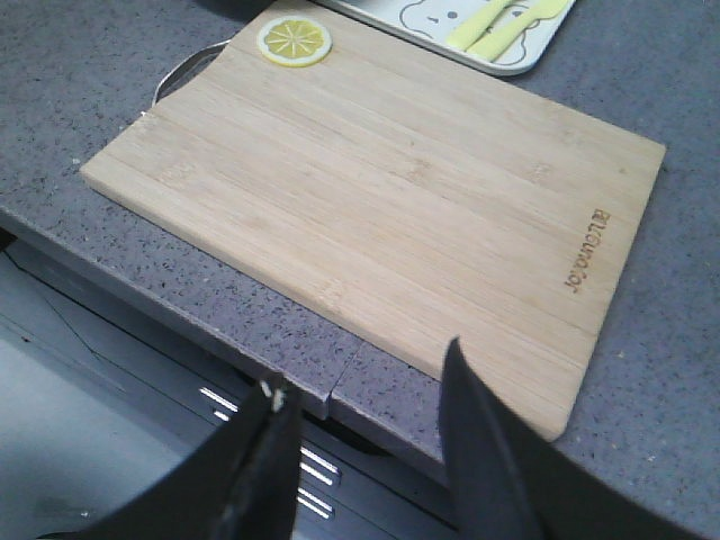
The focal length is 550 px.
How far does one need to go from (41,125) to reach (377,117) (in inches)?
9.39

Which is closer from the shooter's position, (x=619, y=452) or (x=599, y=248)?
(x=619, y=452)

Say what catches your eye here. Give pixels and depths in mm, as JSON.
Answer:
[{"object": "wooden board", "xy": [394, 191], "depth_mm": 366}]

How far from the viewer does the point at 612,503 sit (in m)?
0.067

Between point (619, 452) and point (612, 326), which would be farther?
point (612, 326)

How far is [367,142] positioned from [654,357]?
0.742 ft

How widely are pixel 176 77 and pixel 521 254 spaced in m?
0.288

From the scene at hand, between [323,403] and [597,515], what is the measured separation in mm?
254

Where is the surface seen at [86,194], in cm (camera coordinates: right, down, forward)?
(-17.8, -4.1, 36.7)

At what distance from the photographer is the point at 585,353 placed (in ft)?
1.020

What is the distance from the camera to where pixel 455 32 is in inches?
18.42

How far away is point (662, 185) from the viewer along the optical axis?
0.402 m

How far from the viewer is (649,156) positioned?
394 millimetres

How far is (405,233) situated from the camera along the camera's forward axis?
0.349 metres

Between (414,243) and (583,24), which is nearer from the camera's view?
(414,243)

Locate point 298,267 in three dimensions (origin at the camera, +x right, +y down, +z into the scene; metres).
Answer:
(-0.035, 0.006, 0.333)

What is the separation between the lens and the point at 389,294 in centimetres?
32.5

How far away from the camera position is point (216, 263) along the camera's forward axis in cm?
34.6
